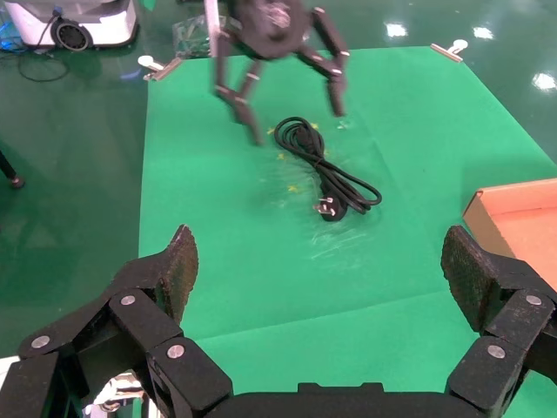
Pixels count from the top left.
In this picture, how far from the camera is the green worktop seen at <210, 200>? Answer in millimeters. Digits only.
472
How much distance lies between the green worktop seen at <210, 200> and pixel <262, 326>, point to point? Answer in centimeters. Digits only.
17.6
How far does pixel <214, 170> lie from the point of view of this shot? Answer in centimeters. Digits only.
50.8
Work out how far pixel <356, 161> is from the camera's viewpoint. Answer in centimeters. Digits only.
52.8
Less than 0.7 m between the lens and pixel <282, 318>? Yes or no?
Yes
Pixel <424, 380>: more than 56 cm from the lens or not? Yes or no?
No
